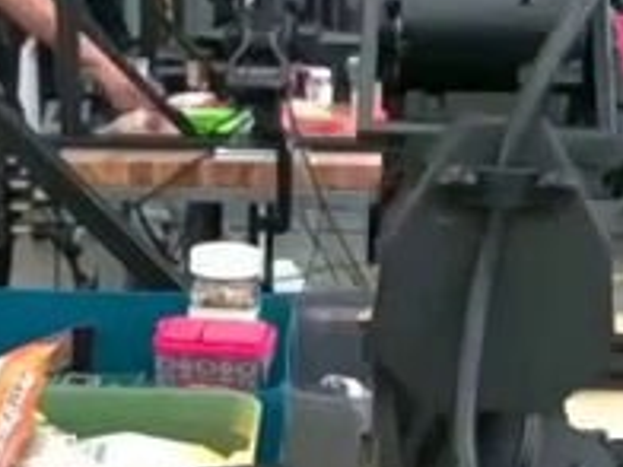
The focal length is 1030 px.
estimated depth of the surface at (576, 77) - 32 cm
range to the surface at (449, 49) - 32 cm
the surface at (309, 309) distance to camera - 67 cm
the surface at (233, 427) z-depth - 53 cm
the surface at (138, 150) farther than the surface at (135, 351) by - 113 cm
